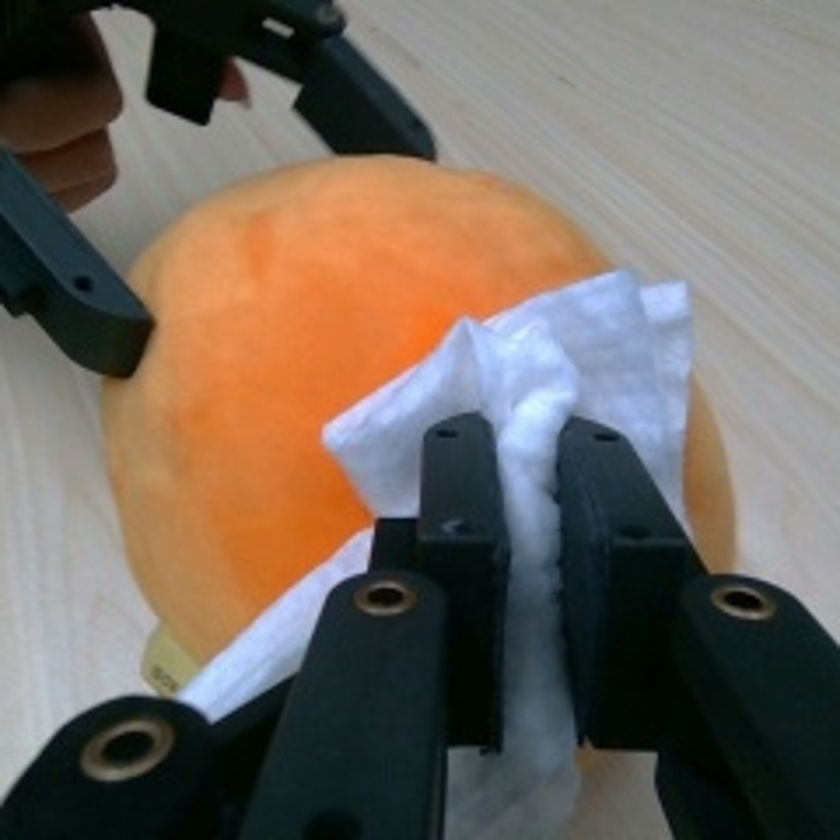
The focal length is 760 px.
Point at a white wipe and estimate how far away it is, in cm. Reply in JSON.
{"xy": [582, 355], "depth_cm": 12.3}
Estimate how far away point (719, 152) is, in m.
0.341
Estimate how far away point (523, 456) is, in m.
0.099
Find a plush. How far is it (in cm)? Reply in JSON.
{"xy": [313, 274], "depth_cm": 12.5}
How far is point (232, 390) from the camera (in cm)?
11.8
